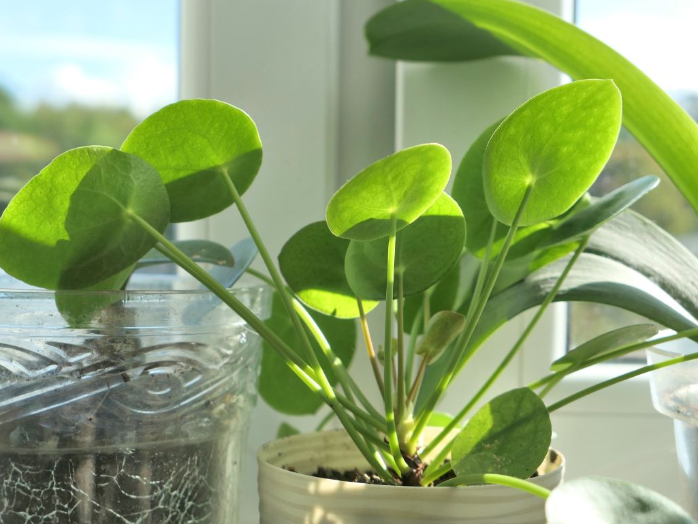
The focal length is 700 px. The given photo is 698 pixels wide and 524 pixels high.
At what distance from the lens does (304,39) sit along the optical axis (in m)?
0.67

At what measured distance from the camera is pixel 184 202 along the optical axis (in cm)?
43

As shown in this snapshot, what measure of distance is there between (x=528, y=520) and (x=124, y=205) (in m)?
0.28

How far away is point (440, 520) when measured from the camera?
0.36 meters

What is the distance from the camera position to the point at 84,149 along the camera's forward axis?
14.0 inches

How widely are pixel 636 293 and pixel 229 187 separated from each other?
28cm

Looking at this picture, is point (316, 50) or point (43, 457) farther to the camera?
point (316, 50)

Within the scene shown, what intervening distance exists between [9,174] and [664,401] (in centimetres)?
62

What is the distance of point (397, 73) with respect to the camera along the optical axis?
2.22 ft

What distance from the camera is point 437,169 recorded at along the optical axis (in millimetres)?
333

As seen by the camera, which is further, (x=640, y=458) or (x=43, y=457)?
(x=640, y=458)

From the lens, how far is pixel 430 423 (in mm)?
564

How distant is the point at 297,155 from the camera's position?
673 mm

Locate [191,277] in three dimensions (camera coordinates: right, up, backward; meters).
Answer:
(-0.14, -0.01, -0.63)

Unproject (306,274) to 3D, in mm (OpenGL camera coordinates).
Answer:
(-28, -9, -460)

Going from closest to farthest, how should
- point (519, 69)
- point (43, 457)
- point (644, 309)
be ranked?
point (43, 457) → point (644, 309) → point (519, 69)

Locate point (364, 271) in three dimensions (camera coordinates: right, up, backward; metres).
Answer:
(0.01, -0.01, -0.41)

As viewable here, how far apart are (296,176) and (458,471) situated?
0.38 meters

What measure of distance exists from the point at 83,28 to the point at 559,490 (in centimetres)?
63

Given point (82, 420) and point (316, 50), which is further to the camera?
point (316, 50)

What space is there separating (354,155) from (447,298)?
0.22 m

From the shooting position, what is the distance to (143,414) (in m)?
0.41

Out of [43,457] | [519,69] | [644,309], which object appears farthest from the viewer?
[519,69]
